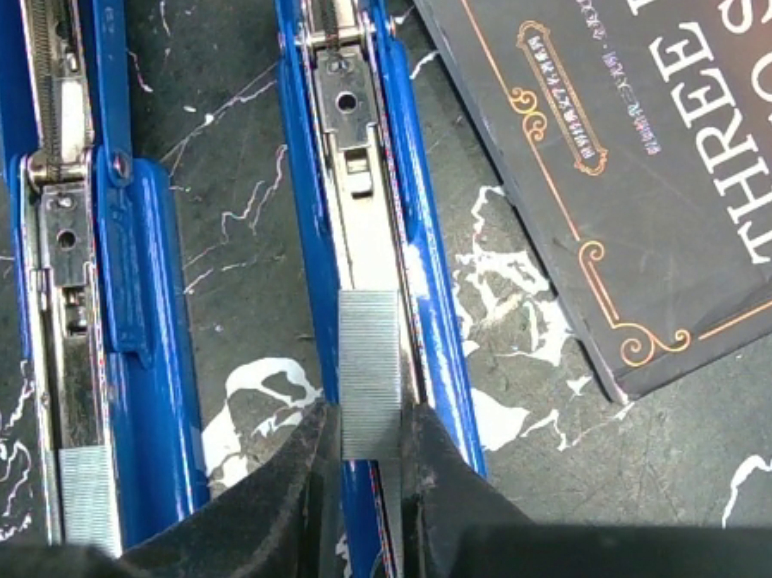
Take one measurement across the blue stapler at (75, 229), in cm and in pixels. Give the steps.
Actual size ≈ 3.7 cm
Endpoints: (14, 237), (175, 218)
Apparent size = √((175 − 14)² + (237 − 218)²) = 162 px
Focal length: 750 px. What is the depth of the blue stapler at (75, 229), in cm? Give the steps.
Depth = focal length × actual size / apparent size = 750 × 3.7 / 162 = 17.1 cm
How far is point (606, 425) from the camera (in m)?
0.186
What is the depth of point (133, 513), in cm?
16.3
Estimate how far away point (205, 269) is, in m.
0.186
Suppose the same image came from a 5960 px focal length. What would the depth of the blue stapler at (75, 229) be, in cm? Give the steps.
Depth = focal length × actual size / apparent size = 5960 × 3.7 / 162 = 136.1 cm
